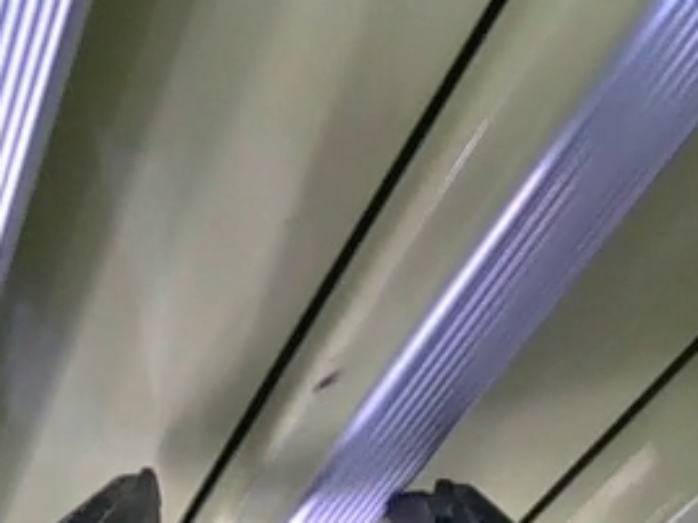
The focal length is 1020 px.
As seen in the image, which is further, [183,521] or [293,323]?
[183,521]

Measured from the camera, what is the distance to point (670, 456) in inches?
6.24

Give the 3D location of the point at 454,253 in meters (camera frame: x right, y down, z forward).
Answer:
(0.012, -0.001, 0.120)

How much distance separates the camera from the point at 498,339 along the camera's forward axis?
12.9 cm

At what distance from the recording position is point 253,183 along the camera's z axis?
12.2 cm

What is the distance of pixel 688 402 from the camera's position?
156mm

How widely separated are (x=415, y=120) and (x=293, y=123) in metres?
0.014

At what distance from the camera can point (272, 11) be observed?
0.356 feet

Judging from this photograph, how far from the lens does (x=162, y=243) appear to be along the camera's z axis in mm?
126

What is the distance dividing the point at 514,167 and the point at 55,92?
0.049 metres

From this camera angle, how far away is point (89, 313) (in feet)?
0.431

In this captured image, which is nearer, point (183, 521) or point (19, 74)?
point (19, 74)

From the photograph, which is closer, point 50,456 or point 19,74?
point 19,74

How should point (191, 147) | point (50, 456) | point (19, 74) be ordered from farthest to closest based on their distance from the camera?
point (50, 456) → point (191, 147) → point (19, 74)

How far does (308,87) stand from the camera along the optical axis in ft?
0.378

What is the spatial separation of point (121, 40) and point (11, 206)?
2.2cm

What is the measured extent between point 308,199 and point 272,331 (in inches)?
0.86

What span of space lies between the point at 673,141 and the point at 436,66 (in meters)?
0.027

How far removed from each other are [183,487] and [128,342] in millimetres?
31

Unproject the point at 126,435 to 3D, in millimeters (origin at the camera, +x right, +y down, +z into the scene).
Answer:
(-33, 25, 146)

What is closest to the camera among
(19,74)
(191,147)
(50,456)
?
(19,74)

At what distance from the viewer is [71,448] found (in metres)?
0.146

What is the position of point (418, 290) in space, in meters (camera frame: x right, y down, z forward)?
(0.008, 0.004, 0.123)
